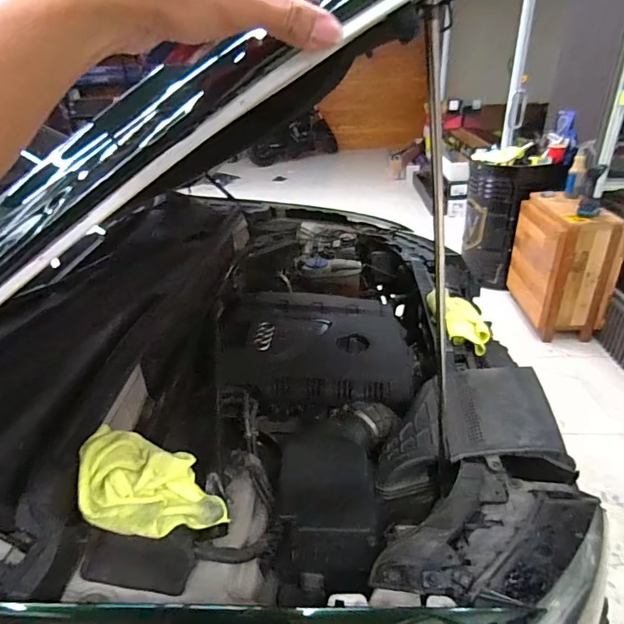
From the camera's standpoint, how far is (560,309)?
8.503 ft

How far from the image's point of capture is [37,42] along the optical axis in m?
0.179

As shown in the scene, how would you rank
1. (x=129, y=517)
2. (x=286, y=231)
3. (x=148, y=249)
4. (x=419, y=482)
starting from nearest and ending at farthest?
(x=129, y=517), (x=419, y=482), (x=148, y=249), (x=286, y=231)

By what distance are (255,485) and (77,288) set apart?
641 millimetres

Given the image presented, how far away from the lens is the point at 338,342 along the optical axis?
1.183 meters

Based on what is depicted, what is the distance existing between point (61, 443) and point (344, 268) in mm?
1076

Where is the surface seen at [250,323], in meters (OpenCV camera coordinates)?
(-0.173, 0.032, 1.233)

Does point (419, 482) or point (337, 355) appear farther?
point (337, 355)

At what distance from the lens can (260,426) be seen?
1.071 metres

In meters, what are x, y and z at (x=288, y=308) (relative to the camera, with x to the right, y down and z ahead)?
(-0.069, -0.010, 1.311)

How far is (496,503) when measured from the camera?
735 mm

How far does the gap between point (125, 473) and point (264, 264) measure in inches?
42.61

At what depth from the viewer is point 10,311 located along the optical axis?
93.2 cm

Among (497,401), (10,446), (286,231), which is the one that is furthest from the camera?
(286,231)

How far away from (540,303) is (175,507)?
8.254 ft

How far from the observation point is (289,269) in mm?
1639

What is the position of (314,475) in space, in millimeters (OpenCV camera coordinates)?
(5, 284, 768)

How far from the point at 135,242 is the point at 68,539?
87.6 centimetres

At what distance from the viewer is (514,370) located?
3.425 feet

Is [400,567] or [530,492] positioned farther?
[530,492]

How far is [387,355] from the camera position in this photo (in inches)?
44.66

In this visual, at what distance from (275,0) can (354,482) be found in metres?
0.712
